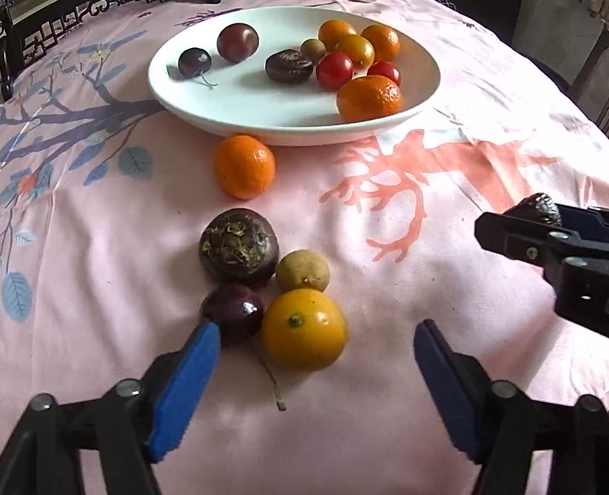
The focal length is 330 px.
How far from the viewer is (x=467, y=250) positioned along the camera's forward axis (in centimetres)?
18.2

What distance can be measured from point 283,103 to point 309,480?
0.812 ft

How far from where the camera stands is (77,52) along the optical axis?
1.095ft

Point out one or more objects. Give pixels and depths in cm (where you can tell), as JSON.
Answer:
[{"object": "mandarin", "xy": [244, 166], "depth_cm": 17.5}, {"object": "small tan fruit", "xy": [302, 271], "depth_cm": 14.9}, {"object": "dark round passion fruit", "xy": [239, 245], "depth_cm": 15.5}, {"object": "dark cherry", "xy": [233, 310], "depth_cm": 13.7}, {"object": "yellow-orange citrus", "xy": [303, 328], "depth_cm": 12.2}, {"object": "white plate", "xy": [208, 106]}]

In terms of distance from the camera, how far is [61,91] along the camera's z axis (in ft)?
0.920

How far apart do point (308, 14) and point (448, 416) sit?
0.398 meters

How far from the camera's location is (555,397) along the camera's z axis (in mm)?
123

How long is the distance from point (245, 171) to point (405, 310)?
4.46 inches

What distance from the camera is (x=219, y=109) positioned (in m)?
0.233

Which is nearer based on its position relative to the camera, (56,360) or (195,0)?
(56,360)

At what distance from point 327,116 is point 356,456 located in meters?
0.219

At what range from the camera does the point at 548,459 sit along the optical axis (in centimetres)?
10.6

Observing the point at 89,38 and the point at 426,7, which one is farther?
the point at 426,7

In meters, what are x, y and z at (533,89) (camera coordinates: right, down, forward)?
(0.280, -0.193, 0.296)

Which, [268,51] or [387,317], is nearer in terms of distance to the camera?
[387,317]

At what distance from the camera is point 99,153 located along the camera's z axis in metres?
0.217

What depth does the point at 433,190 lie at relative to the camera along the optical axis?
207 millimetres

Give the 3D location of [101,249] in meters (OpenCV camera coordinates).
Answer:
(-0.123, 0.002, 0.172)
